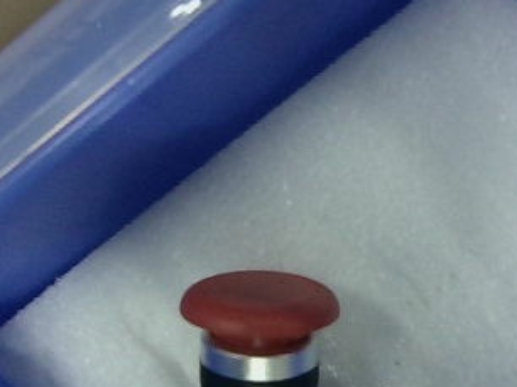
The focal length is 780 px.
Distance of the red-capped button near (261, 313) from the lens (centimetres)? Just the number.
17.5
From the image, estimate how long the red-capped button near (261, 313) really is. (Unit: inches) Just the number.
1.4
